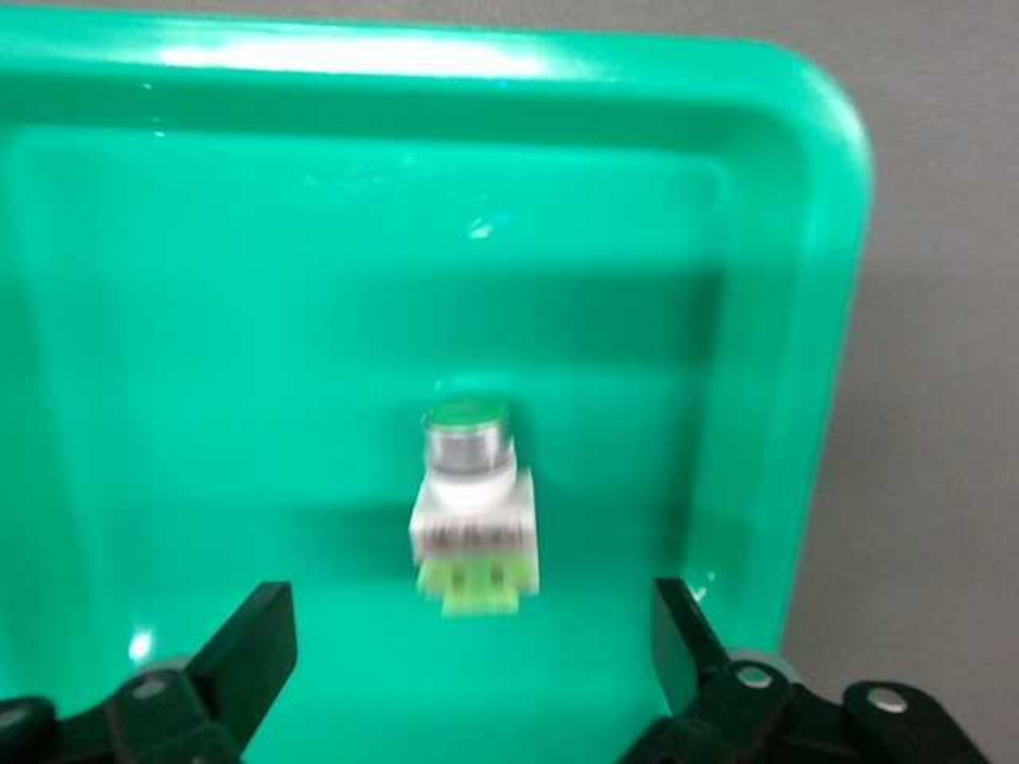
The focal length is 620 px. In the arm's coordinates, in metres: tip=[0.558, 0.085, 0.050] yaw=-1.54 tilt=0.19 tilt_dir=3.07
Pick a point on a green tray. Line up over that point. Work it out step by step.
Green tray: at (798, 241)
Going straight down, the gripper lands at: (482, 569)
Error right in the picture: about 0.086 m
Error up in the picture: about 0.096 m
Picture right, in the arm's axes = (cos(yaw), sin(yaw)) = (cos(-1.54), sin(-1.54)) = (0.031, -1.000)
Picture up, in the arm's axes = (-sin(yaw), cos(yaw)) = (1.000, 0.031)
Move = error right * picture right + error up * picture up = 0.086 * (0.031, -1.000) + 0.096 * (1.000, 0.031) = (0.099, -0.083) m
Target = tip + move = (0.558, 0.085) + (0.099, -0.083) = (0.657, 0.002) m
Distance to move = sqrt(0.099^2 + (-0.083)^2) = 0.129 m
Lined up already (within 0.02 m)? 0.129 >= 0.02, so no
